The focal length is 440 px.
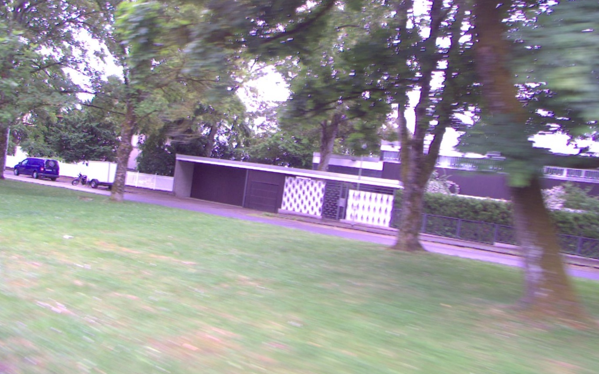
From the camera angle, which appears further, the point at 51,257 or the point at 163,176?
the point at 163,176

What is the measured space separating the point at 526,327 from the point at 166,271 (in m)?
5.38

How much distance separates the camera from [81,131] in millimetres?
43900

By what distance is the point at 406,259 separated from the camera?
11.8 meters

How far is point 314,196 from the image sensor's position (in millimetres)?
30735

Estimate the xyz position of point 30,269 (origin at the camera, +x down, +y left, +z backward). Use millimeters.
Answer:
(1144, 3850, -6303)

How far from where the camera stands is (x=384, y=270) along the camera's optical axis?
982cm

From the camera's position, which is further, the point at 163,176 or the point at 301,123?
the point at 163,176

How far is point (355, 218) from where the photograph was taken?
2903 centimetres

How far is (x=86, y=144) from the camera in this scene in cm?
4351

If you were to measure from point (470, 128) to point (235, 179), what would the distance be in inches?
1246

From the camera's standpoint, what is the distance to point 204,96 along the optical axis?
646cm

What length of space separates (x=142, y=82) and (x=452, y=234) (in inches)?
887

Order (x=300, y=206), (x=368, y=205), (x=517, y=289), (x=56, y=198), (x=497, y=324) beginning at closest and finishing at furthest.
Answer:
(x=497, y=324)
(x=517, y=289)
(x=56, y=198)
(x=368, y=205)
(x=300, y=206)

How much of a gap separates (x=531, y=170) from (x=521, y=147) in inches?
19.2

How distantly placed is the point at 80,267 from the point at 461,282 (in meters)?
7.35

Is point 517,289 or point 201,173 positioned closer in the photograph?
point 517,289

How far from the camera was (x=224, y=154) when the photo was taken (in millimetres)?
43020

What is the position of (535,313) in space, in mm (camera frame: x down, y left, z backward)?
(1667, -3253, -5810)

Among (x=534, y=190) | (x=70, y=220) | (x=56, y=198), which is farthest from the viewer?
(x=56, y=198)

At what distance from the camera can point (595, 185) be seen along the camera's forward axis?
27380mm

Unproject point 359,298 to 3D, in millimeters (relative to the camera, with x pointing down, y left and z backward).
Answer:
(1627, -907, -6512)

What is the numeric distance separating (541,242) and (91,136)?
47112 mm
